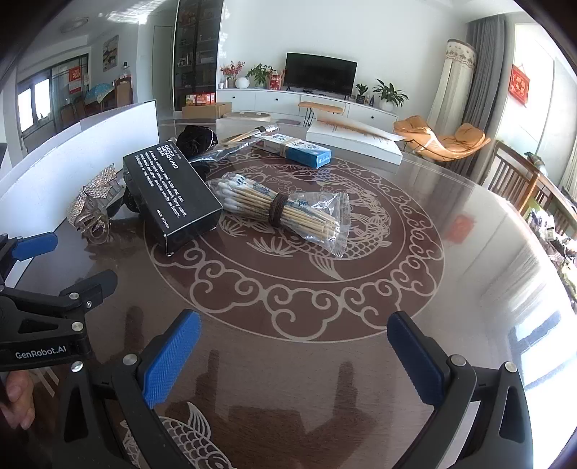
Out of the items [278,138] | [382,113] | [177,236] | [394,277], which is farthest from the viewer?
[382,113]

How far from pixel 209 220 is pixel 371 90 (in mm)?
2986

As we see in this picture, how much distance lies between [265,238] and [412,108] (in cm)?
305.2

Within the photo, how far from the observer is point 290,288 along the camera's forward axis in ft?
0.55

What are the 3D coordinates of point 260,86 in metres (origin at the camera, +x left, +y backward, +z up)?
(0.436, -2.401, 2.175)

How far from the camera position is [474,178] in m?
1.74

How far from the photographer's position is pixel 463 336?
142 mm

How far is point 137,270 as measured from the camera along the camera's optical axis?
158 mm

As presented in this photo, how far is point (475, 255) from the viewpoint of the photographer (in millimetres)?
225

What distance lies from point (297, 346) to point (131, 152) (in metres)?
0.42

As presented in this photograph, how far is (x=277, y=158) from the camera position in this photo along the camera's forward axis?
0.34 metres

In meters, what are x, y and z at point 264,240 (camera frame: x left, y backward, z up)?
(0.025, -0.201, 0.006)

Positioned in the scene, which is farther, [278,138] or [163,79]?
[163,79]

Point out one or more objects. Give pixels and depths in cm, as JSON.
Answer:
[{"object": "flat white box", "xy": [355, 139], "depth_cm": 40.5}, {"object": "blue carton", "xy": [301, 150], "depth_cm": 31.6}, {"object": "dark table", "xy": [451, 231], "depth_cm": 25.5}]

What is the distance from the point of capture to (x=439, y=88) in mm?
1710

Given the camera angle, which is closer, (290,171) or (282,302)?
(282,302)

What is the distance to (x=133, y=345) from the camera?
0.11m

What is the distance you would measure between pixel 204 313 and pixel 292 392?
79 mm
